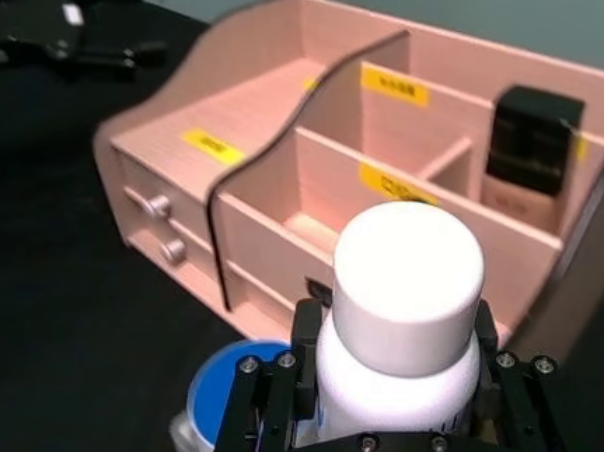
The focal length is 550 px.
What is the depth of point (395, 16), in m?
0.565
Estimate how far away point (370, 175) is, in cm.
28.6
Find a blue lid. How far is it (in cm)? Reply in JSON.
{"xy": [209, 389], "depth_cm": 23.7}
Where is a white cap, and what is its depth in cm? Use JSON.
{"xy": [408, 260], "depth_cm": 12.4}
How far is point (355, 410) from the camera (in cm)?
12.5
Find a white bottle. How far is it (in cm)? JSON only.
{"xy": [395, 344], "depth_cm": 11.6}
